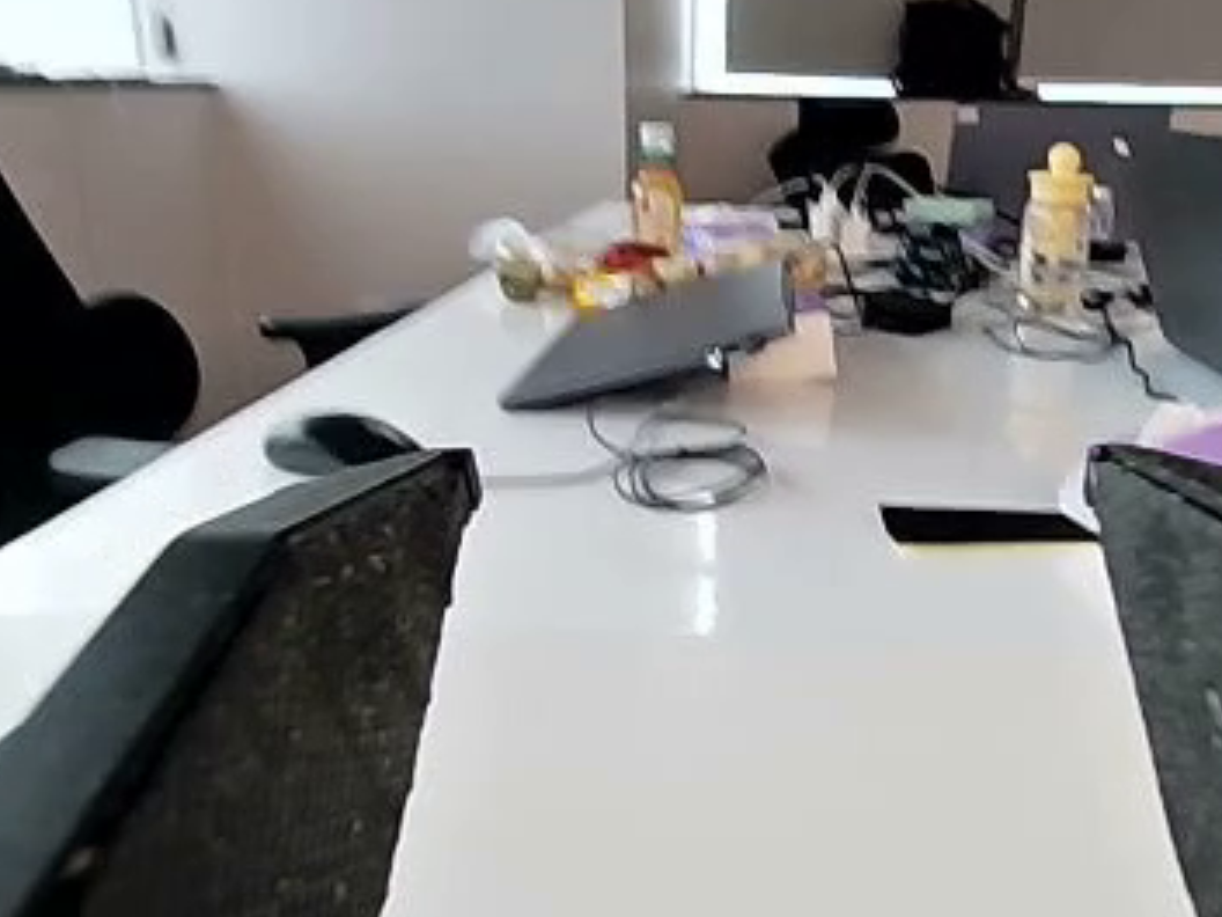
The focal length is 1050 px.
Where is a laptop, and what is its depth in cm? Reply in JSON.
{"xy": [737, 328], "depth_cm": 81.3}
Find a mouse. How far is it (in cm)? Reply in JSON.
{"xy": [321, 442], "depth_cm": 65.7}
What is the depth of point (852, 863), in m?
0.35
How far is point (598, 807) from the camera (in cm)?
37.3
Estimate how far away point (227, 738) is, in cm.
6.2
